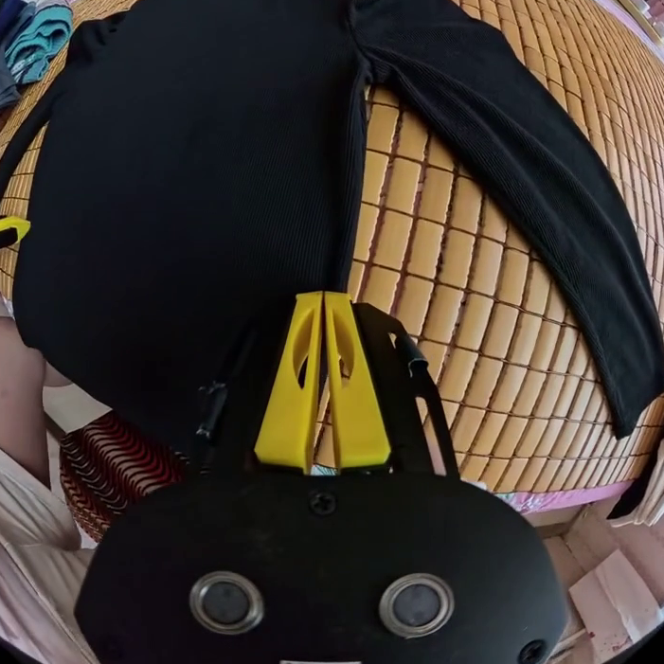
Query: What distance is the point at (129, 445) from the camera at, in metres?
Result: 0.406
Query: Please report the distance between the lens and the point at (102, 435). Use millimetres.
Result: 379
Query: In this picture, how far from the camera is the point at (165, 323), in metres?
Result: 0.207
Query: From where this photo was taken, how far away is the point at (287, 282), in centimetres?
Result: 19.9
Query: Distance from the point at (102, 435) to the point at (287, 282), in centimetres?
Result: 50.6
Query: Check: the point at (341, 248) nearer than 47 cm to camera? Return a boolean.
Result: True
